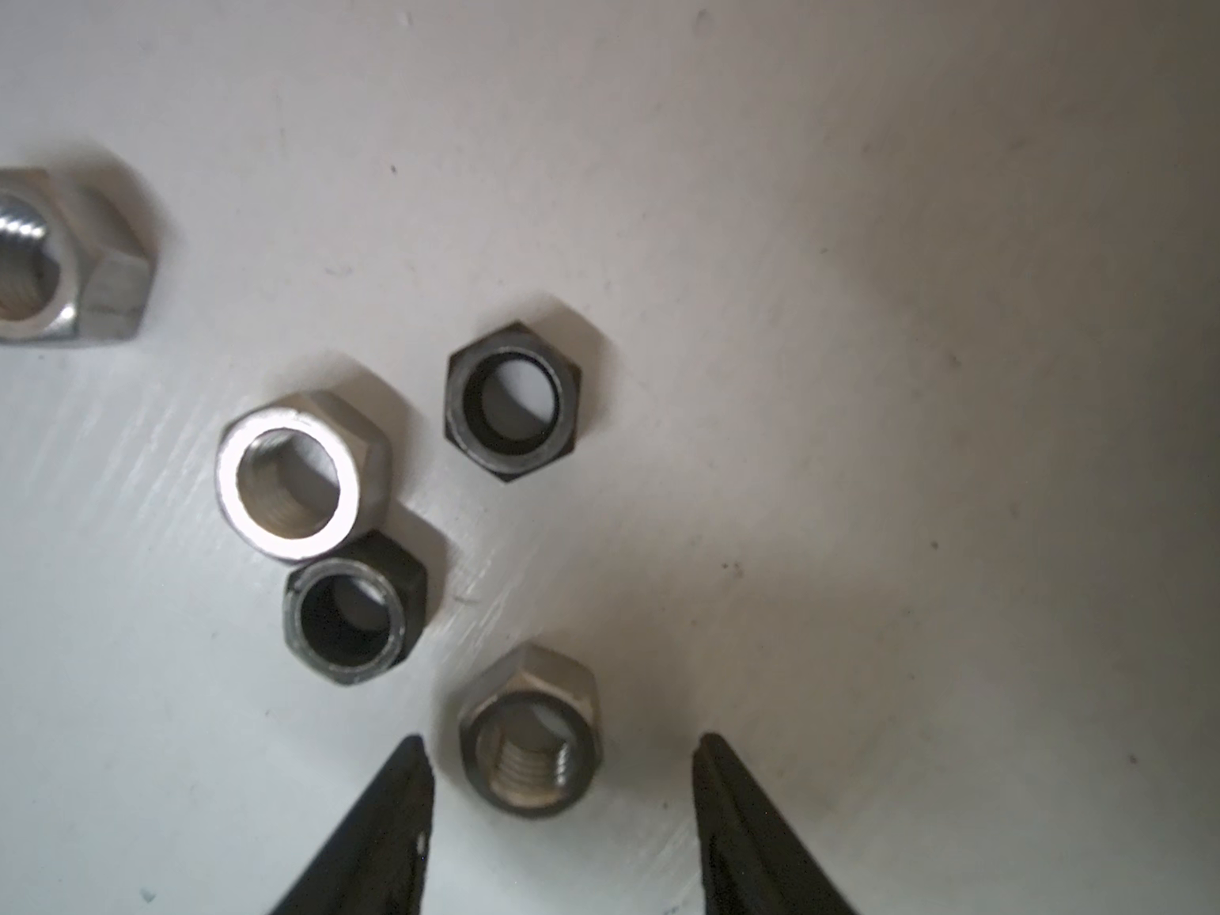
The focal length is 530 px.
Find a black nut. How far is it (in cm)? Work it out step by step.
Position in the image: (509, 457)
Opposite edges: (445, 394), (578, 409)
Apparent span = sqrt((578 - 445)^2 + (409 - 394)^2) = 134 px
Real span ≈ 2.0 cm
Distance = focal length * real span / apparent span = 530 * 2.0 / 134 = 7.9 cm
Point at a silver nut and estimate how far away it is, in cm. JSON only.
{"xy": [19, 252], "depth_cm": 8.5}
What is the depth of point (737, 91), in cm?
8.3
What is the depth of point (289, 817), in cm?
10.5
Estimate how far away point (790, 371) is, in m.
0.089
